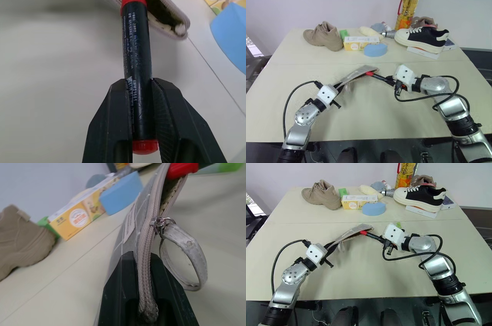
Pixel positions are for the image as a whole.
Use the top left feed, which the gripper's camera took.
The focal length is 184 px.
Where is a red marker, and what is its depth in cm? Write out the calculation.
Pixel: (134, 57)
Edge pixels: (123, 65), (151, 63)
Span in the image = sqrt((151 - 123)**2 + (65 - 63)**2) = 28 px
Physical span ~ 1.5 cm
Distance = focal length * physical span / span in the image = 184 * 1.5 / 28 = 9.9 cm
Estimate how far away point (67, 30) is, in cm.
18.4
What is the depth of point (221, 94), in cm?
24.3
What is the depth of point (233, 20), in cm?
28.6
